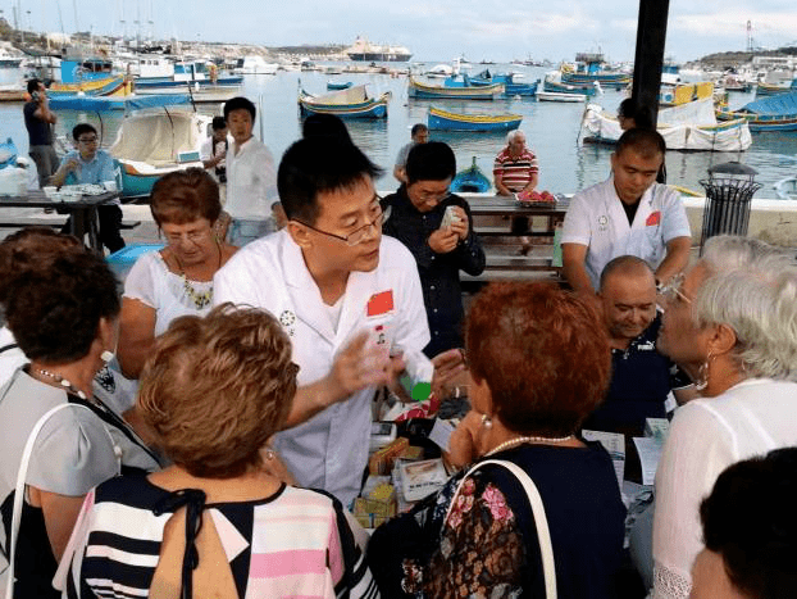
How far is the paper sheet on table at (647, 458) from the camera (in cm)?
242.0
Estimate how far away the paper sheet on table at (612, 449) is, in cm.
246.1
